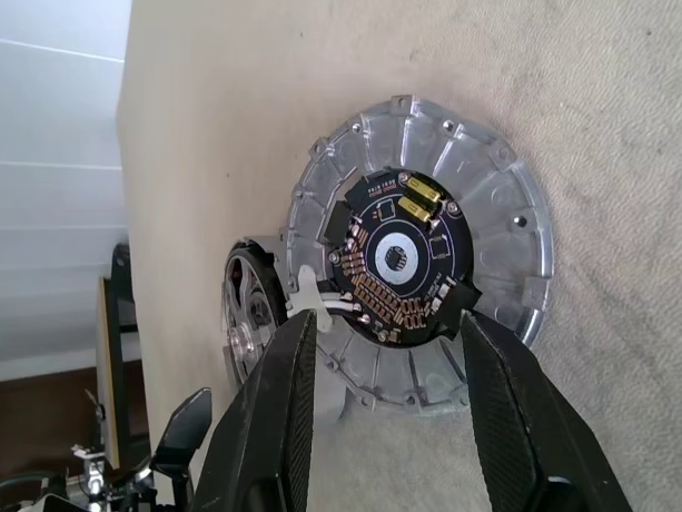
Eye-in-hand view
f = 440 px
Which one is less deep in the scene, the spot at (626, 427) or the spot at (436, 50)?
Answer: spot at (626, 427)
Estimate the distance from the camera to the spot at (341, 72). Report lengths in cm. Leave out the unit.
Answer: 17.8
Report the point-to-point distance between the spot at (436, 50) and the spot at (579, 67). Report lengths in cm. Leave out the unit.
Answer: 4.6
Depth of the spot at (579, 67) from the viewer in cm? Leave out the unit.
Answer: 10.0
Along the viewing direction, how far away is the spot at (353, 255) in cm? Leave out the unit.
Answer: 14.8
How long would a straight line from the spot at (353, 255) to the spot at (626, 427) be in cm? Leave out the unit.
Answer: 8.7
